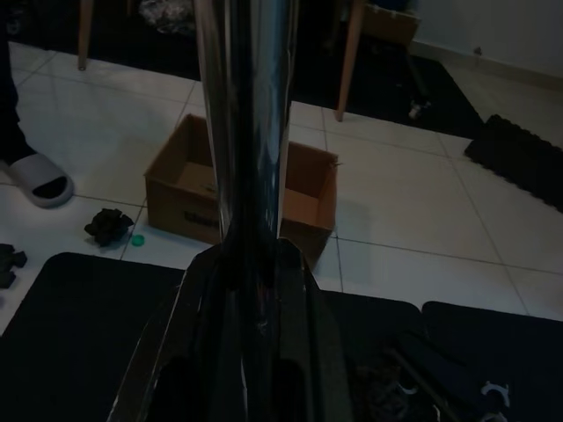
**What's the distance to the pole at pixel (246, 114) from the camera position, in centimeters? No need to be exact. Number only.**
7

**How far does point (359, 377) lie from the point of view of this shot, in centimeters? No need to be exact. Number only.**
70

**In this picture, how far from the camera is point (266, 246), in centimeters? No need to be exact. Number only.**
9

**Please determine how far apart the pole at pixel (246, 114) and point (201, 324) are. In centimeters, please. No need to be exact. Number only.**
4

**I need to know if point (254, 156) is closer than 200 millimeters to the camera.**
Yes

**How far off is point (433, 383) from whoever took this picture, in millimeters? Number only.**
719

